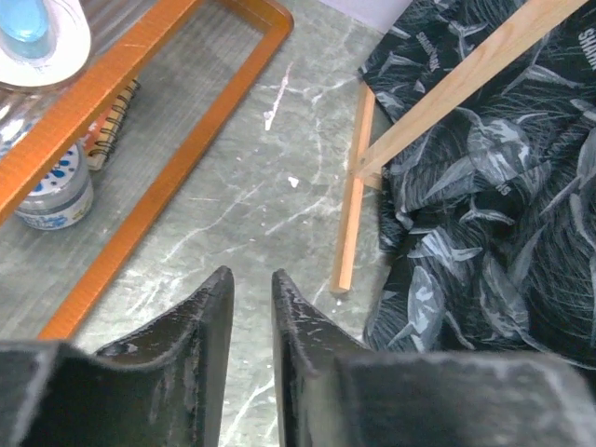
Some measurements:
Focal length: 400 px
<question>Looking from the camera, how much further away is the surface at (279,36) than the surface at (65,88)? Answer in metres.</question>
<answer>0.240 metres.</answer>
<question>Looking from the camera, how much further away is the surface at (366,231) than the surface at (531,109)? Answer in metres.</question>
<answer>0.151 metres.</answer>
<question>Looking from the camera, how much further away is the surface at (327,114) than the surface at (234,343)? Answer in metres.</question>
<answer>0.119 metres.</answer>
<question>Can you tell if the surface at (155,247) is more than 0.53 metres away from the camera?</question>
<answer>Nope.</answer>
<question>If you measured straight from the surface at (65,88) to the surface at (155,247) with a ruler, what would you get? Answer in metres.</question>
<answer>0.173 metres.</answer>
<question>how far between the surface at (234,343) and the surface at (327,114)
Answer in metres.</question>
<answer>0.282 metres.</answer>
